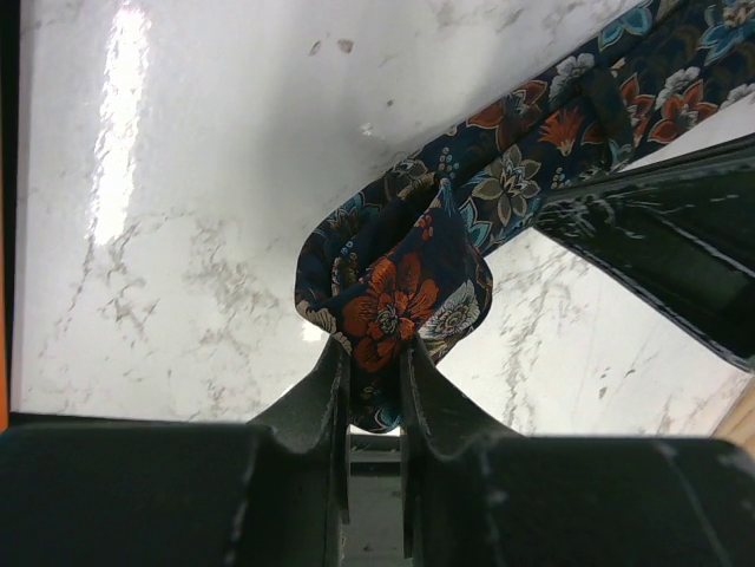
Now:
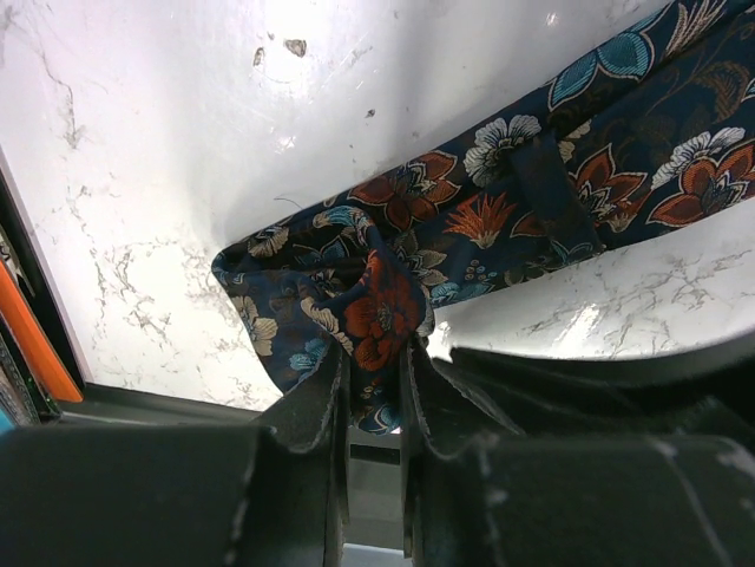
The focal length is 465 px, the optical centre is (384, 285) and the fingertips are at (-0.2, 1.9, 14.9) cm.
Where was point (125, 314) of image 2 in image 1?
[102, 304]
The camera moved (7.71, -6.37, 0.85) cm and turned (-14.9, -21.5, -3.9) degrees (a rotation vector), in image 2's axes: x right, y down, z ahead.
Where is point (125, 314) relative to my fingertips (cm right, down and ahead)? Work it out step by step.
Match in image 1: (102, 304)
Lens distortion: small
Without the rotation = (102, 304) rotated by (14.9, 21.5, 3.9) degrees = (304, 174)
Shift in x = 304 − 125 = 179 px
Pixels from centre = 304 − 384 = -80 px
Depth = (focal length × move right − pixels from centre × move ahead) ÷ shift = (465 × 7.71 − (-80) × 0.85) ÷ 179 = (3585.15 − (-68)) ÷ 179 = 3653.15 ÷ 179 = 20.4 cm
Right of the camera = (x − centre x) × depth ÷ focal length = (125 − 384) × 20.4 ÷ 465 = -11.4 cm
Down from the camera = (y − centre y) × depth ÷ focal length = (314 − 285) × 20.4 ÷ 465 = 1.3 cm
From the fingertips = (right, down, depth) − fingertips = (-11.4, 1.3, 20.4) − (-0.2, 1.9, 14.9) = (-11.2, -0.6, 5.5) cm
Between the fingers? no
